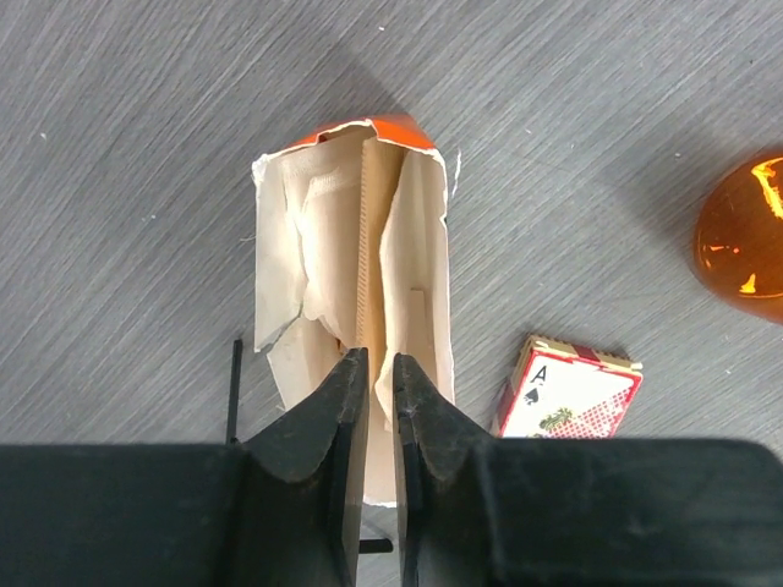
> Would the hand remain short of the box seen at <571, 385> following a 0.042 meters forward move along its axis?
yes
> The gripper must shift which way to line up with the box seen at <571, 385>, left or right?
right
